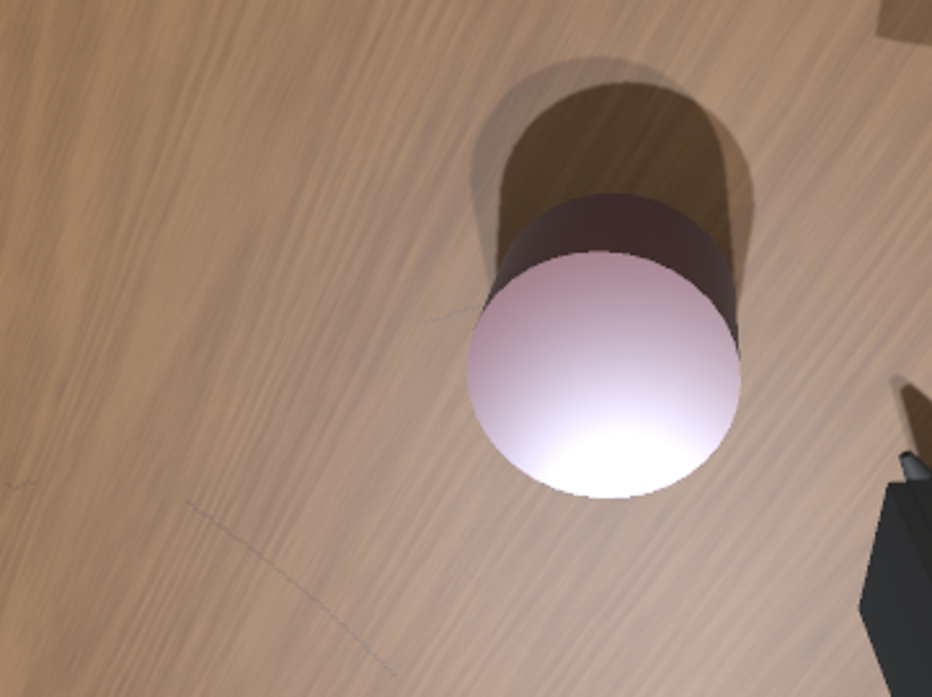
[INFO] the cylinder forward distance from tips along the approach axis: 0.046 meters
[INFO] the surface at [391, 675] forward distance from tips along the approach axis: 0.063 meters
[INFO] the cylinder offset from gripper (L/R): Right 0.032 meters
